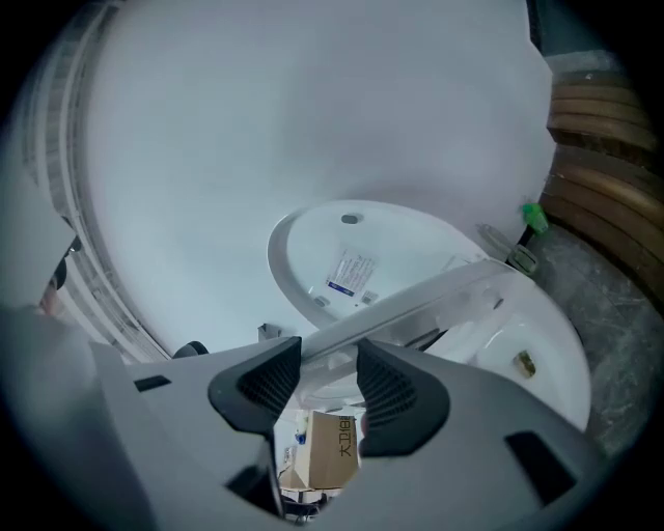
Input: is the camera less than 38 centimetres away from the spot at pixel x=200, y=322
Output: No
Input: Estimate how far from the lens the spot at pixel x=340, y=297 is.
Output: Roughly 46 centimetres
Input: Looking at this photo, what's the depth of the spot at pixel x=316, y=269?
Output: Roughly 45 centimetres
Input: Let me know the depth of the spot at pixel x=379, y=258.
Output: Roughly 39 centimetres
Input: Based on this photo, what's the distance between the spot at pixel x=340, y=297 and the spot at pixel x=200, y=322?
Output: Roughly 97 centimetres
